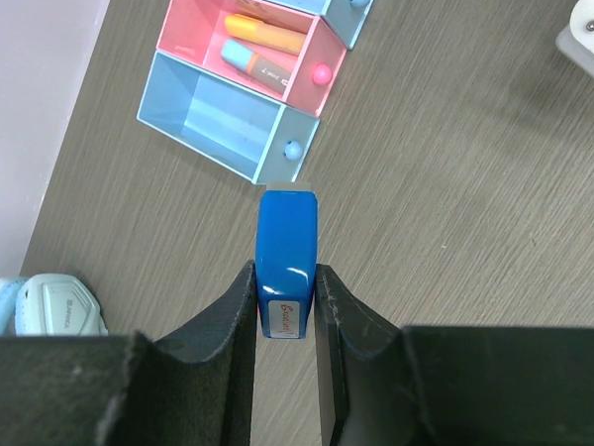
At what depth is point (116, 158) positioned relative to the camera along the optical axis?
523 millimetres

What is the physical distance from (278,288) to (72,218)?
0.545 meters

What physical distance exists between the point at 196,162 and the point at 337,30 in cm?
22.2

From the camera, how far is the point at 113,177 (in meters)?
0.526

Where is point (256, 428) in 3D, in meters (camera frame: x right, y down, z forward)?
(-0.046, 0.234, 0.440)

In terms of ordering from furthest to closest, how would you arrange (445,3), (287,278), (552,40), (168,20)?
(168,20), (445,3), (552,40), (287,278)

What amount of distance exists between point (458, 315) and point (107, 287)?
45.0 cm

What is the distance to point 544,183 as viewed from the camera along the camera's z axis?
1.035ft

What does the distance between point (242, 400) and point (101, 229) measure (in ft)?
1.708

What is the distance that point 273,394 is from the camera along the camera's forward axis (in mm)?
430

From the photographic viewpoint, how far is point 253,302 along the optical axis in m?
0.114

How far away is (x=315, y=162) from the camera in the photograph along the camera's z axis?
0.401 metres

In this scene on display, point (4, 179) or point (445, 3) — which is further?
point (4, 179)

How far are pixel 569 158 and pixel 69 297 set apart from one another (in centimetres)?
57.0

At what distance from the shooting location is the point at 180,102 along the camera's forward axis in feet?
1.465

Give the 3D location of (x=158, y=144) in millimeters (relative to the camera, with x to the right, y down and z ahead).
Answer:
(-174, -99, 490)

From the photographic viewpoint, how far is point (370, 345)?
73 millimetres

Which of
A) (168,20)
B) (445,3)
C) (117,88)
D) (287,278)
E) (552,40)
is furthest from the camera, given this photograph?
(117,88)

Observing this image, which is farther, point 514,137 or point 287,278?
point 514,137

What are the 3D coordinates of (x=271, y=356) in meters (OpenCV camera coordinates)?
(-0.028, 0.147, 0.429)

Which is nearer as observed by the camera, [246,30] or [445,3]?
[445,3]

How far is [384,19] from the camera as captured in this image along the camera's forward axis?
1.202ft

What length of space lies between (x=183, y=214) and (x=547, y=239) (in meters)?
0.381
